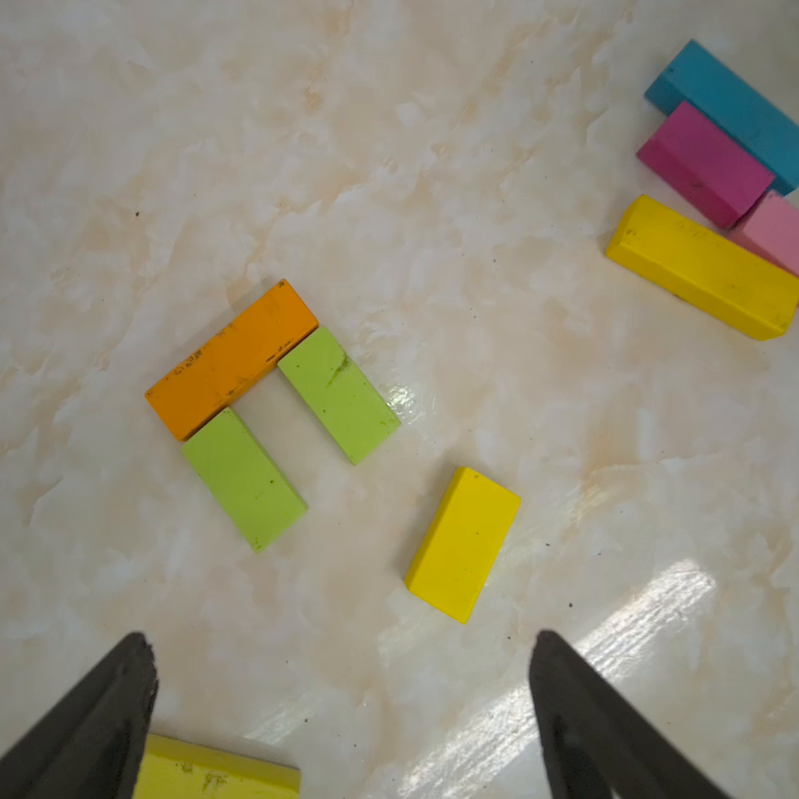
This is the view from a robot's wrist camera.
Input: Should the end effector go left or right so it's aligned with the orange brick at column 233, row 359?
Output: left
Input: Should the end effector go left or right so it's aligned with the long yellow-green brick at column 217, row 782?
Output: left
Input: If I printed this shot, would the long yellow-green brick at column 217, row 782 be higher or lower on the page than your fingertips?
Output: lower
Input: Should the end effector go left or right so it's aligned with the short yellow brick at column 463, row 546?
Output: right
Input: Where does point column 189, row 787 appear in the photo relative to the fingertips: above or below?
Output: below
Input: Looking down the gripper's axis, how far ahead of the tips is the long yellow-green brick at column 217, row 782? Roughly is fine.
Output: 2 inches
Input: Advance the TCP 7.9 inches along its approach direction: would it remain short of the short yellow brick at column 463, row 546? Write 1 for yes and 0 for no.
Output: 0
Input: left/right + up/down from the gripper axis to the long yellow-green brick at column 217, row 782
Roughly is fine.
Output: 2 inches to the left, then 5 inches down
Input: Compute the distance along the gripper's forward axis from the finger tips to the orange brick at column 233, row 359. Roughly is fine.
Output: 6 inches
